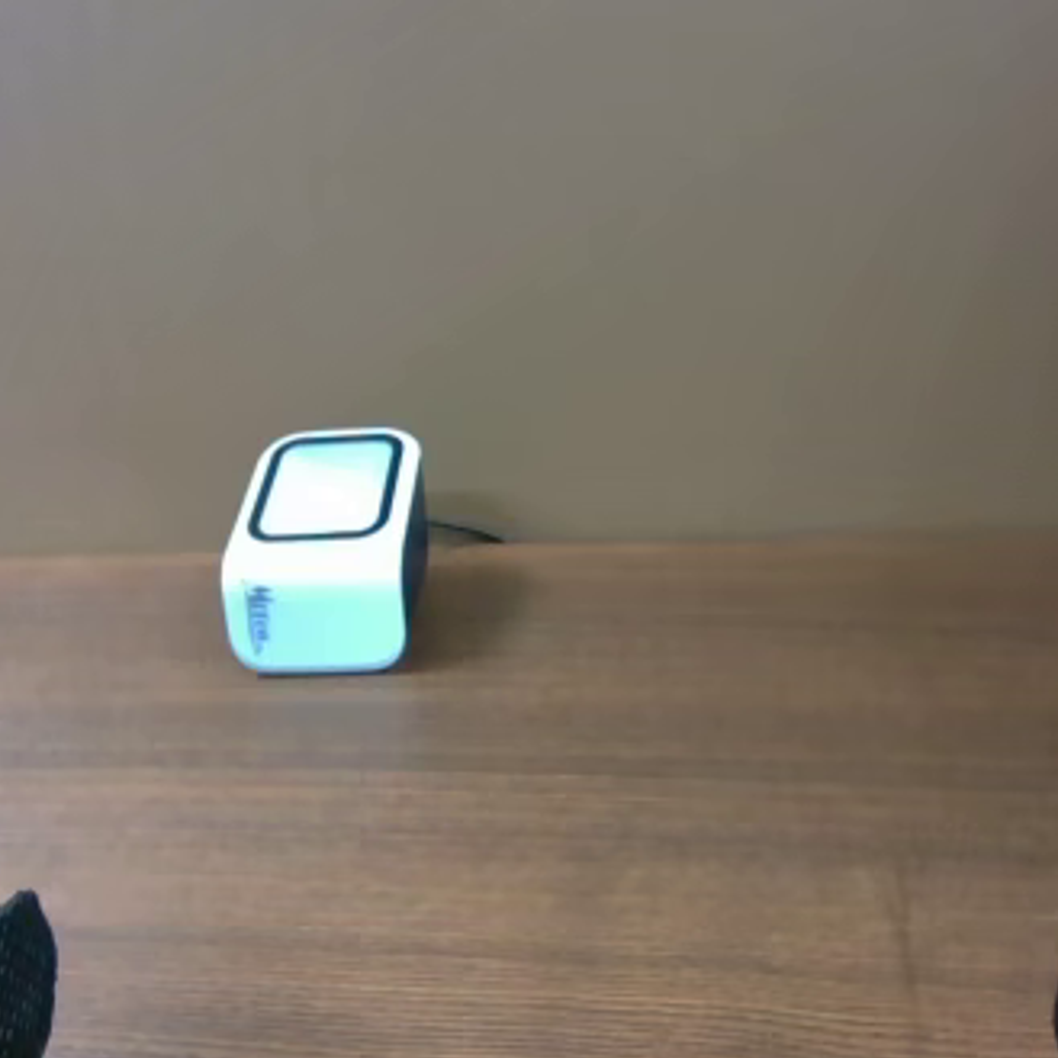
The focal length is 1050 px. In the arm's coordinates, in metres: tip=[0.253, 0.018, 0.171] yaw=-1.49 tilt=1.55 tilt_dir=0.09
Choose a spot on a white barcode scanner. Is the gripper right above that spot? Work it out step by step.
White barcode scanner: at (326, 551)
Spot straight below the gripper: below the image
Gap right in the image ≈ -0.122 m
Gap up in the image ≈ 0.383 m
Image right, in the arm's axes = (cos(yaw), sin(yaw)) = (cos(-1.49), sin(-1.49)) = (0.081, -0.997)
Image up, in the arm's axes = (-sin(yaw), cos(yaw)) = (0.997, 0.081)
Move = gap right × image right + gap up × image up = -0.122 × (0.081, -0.997) + 0.383 × (0.997, 0.081) = (0.372, 0.153) m
New position = tip + move = (0.253, 0.018) + (0.372, 0.153) = (0.625, 0.171) m
Distance to move = √(0.372² + 0.153²) = 0.402 m
Lined up (within 0.02 m)? 0.402 ≥ 0.02, so no
